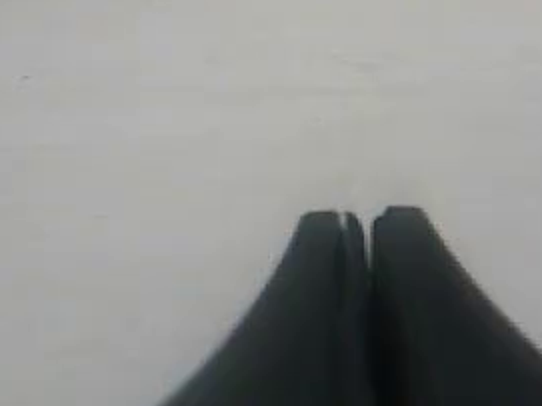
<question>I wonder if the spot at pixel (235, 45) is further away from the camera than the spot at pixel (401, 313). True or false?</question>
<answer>true</answer>
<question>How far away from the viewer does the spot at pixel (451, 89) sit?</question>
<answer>44.1 centimeters</answer>
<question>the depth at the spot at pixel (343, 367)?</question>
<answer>8.5 centimeters</answer>
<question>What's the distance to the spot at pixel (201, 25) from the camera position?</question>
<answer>48.7 centimeters</answer>
